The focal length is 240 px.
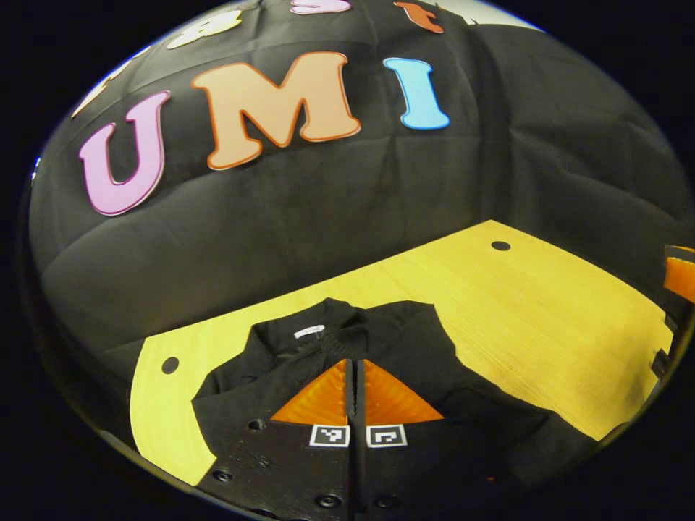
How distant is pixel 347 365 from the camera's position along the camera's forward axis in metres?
0.126

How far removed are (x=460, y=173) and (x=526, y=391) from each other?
1.908 feet

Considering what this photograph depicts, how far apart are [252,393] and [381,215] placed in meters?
0.478

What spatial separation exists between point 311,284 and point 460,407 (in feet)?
1.434

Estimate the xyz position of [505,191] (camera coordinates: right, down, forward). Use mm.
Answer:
(507, -257, 579)

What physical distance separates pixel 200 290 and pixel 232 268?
104 millimetres

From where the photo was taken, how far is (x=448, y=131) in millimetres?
454

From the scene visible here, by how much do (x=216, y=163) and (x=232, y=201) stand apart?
10.0cm

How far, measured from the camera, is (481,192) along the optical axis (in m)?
0.578

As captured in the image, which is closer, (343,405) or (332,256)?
(343,405)

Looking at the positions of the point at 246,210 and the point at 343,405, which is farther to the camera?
the point at 246,210

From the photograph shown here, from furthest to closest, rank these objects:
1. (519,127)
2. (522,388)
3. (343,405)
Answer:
(519,127) → (522,388) → (343,405)

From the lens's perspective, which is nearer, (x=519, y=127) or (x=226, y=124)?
(x=226, y=124)

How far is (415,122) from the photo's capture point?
42.7 centimetres

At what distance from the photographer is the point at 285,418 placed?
0.073 meters

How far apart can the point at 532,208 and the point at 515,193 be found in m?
0.084

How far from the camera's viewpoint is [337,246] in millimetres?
528

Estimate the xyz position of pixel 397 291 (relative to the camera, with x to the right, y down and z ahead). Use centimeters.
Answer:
(9.7, 7.0, 43.6)

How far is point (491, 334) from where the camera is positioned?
0.926 ft

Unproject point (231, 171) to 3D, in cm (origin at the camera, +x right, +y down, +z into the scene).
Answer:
(-23.1, -20.0, 38.0)

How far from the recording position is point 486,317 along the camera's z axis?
1.042ft

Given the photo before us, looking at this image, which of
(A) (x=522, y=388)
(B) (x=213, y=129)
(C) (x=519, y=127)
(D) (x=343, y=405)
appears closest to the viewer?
(D) (x=343, y=405)

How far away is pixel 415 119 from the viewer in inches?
16.63
